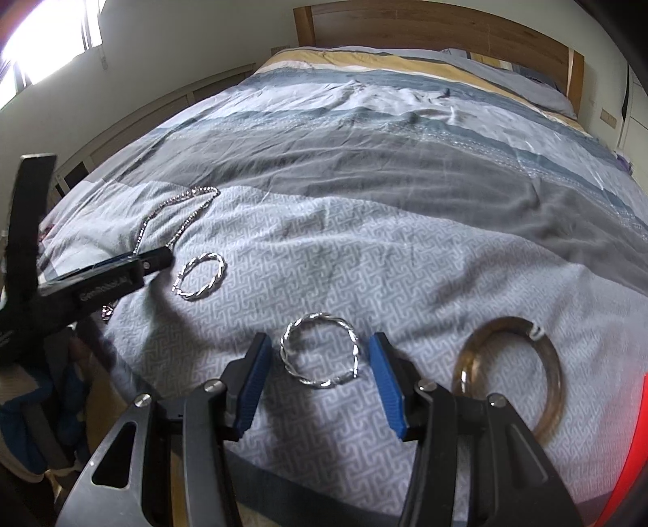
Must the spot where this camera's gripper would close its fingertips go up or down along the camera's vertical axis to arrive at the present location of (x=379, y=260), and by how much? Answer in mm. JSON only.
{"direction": "up", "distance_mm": 44}

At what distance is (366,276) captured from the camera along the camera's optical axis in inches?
5.52

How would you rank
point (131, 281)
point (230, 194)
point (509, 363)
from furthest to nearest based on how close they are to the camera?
point (230, 194), point (131, 281), point (509, 363)

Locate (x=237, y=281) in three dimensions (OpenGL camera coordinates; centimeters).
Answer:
(-5.1, -0.5, -14.7)

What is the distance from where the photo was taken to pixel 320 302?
5.22 inches

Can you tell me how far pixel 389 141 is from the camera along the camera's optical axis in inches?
9.76

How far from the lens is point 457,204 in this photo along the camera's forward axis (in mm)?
172

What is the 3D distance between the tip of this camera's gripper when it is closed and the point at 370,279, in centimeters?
4.3

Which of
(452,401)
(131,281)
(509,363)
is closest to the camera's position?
(452,401)

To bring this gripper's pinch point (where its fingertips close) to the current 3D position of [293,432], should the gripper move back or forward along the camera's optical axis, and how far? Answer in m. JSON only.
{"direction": "back", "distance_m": 0.038}

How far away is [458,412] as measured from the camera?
0.060 metres

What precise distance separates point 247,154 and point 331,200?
5.89 inches

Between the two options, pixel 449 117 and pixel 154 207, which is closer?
pixel 154 207

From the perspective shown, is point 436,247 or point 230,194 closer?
point 436,247

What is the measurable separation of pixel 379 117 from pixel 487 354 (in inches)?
13.56

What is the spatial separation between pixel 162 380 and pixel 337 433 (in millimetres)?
101

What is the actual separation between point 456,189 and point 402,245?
0.306 ft

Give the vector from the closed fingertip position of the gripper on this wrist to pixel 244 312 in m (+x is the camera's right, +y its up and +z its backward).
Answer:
(-0.044, 0.015, -0.004)

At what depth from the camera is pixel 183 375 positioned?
0.113m

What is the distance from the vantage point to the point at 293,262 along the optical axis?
0.151 metres

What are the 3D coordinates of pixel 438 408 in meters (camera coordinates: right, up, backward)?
(0.035, -0.040, -0.060)

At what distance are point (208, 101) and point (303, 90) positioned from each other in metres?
0.361

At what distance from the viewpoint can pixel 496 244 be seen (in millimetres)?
143

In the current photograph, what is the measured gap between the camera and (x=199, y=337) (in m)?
0.126

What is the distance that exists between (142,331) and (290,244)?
11.8 cm

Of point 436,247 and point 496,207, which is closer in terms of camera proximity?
point 436,247

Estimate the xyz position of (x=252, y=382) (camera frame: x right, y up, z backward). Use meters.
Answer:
(-0.024, -0.038, -0.079)
